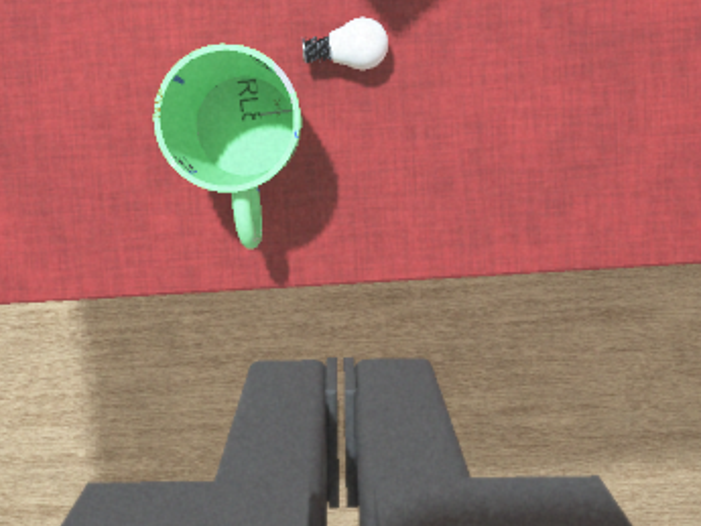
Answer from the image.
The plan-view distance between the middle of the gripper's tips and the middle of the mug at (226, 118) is 9 centimetres.
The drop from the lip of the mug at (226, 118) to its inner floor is 7 centimetres.
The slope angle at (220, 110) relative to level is 0 deg.
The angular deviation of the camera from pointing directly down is 7 deg.
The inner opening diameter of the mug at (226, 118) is 7 centimetres.
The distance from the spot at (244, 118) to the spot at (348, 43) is 8 centimetres.
